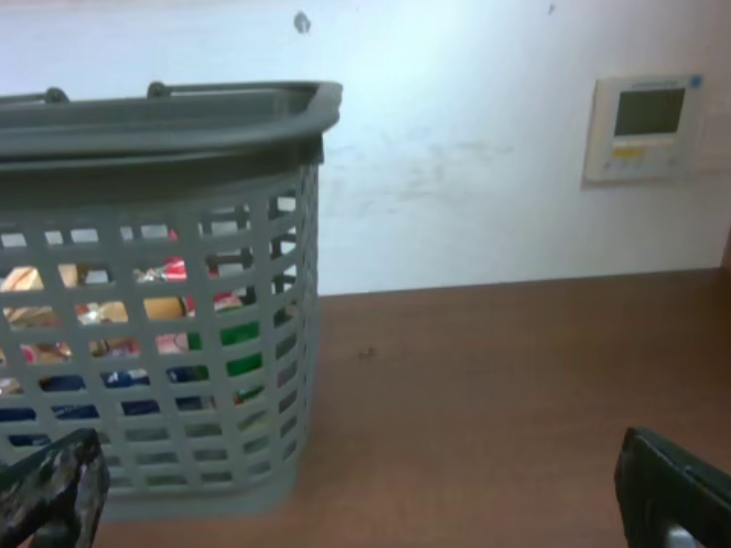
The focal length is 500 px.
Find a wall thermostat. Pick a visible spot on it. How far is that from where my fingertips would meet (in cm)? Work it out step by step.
Where the fingertips would meet: at (363, 453), depth ≈ 9.5 cm
Wall thermostat: at (649, 125), depth ≈ 58.9 cm
Ahead = object depth − fingertip depth = 58.9 − 9.5 = 49.4 cm
Right of the fingertips ≈ 34.3 cm
Down from the fingertips ≈ -21.1 cm
Straight-line distance = √(ahead² + right² + down²) = √(49.4² + 34.3² + (-21.1)²) = 63.7 cm
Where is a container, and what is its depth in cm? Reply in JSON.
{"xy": [110, 124], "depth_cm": 46.3}
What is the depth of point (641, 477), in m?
0.08
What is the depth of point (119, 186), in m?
0.21
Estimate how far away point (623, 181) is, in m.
0.63
